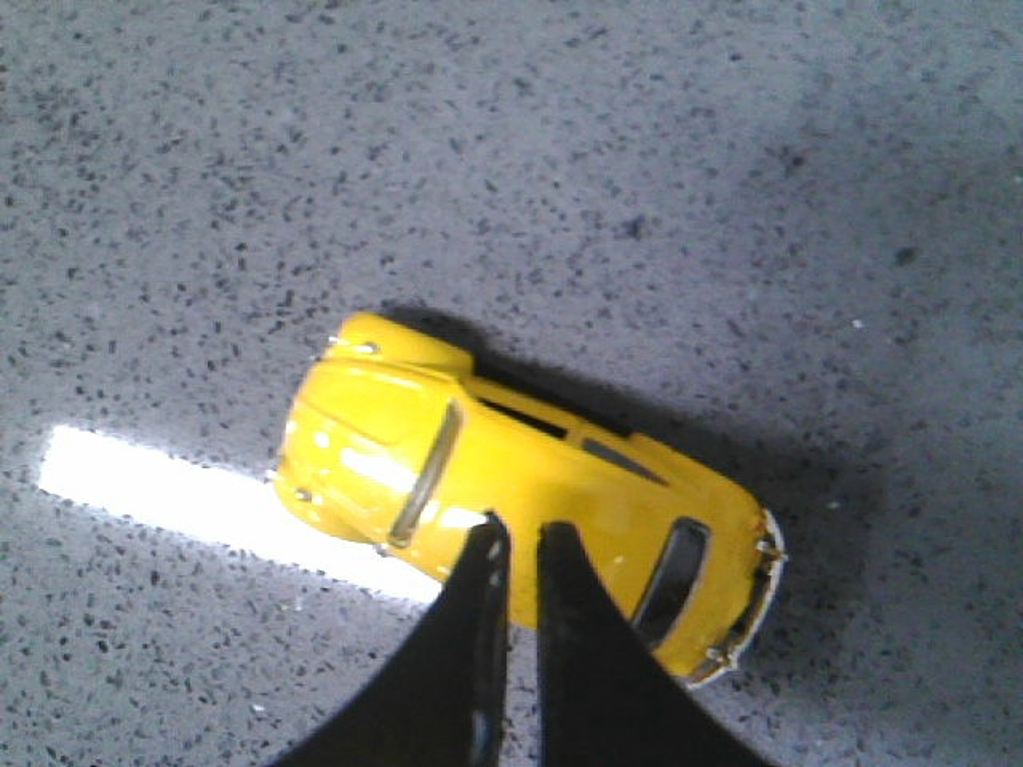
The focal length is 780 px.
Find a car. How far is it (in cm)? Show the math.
Position in the image: (403, 446)
Opposite edges: (296, 394), (763, 615)
Apparent size = sqrt((763 - 296)**2 + (615 - 394)**2) = 517 px
Actual size ~ 10.8 cm
Distance from the camera = focal length * actual size / apparent size = 780 * 10.8 / 517 = 16.3 cm
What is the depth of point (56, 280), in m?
0.192
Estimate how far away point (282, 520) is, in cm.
18.5
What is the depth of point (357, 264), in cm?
18.7
